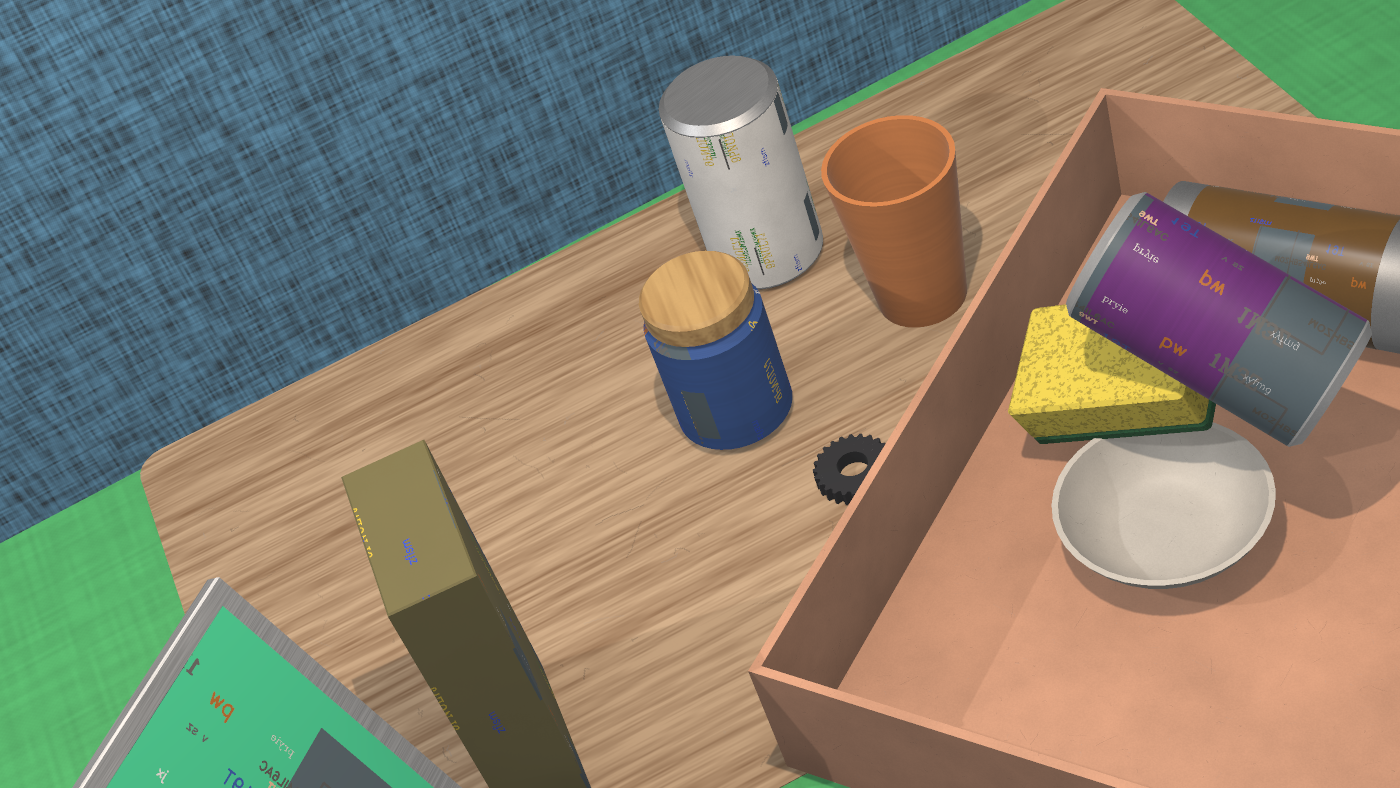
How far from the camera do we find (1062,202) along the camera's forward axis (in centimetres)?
110.9

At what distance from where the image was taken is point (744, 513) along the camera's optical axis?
1093mm

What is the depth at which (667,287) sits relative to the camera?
108.3cm

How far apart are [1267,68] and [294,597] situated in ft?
2.051

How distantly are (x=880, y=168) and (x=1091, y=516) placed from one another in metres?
0.236

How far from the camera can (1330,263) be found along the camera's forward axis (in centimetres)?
102.0

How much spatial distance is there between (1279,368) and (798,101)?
2.354 ft

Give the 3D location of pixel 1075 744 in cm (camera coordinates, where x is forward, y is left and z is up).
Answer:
(94.4, -16.7, -15.6)

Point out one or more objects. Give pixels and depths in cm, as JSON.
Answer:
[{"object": "can", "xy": [1218, 318], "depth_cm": 93.0}, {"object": "bowl", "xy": [1164, 506], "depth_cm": 101.7}]

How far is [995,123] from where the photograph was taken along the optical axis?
125.2 cm

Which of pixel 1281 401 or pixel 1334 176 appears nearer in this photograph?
pixel 1281 401

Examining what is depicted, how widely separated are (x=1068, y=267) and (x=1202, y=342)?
0.677ft

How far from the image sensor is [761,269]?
1189 mm

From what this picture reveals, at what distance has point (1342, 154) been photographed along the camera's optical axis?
1077 millimetres

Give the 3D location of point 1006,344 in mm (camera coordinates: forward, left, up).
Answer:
(1084, -156, 25)

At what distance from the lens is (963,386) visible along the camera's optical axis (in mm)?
1049

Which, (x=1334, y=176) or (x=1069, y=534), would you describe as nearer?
(x=1069, y=534)

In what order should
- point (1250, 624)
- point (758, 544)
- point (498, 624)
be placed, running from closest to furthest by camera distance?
1. point (498, 624)
2. point (1250, 624)
3. point (758, 544)
